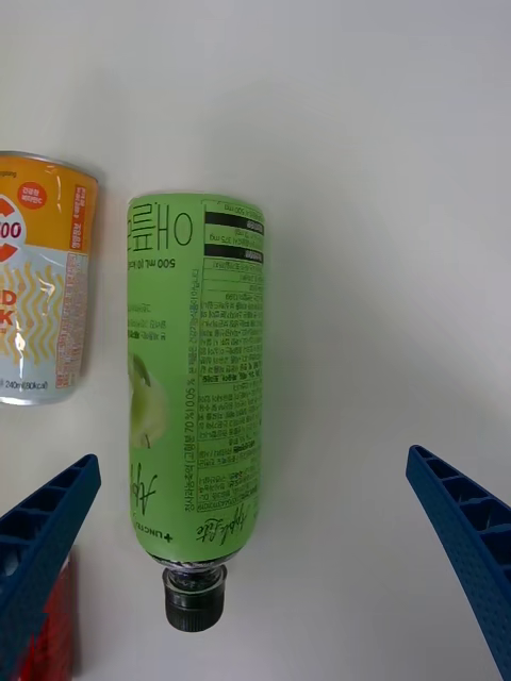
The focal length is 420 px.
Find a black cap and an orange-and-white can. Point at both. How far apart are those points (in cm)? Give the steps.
Black cap: at (186, 601), depth ≈ 19.8 cm
Orange-and-white can: at (45, 218), depth ≈ 21.4 cm
Offset across the image ≈ 20.3 cm
Depth offset = 21.4 - 19.8 = 1.6 cm
Distance = √(offset across the image² + depth offset²) = √(20.3² + 1.6²) = 20.4 cm
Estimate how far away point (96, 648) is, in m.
0.280
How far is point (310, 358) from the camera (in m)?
0.217
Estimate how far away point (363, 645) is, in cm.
21.8
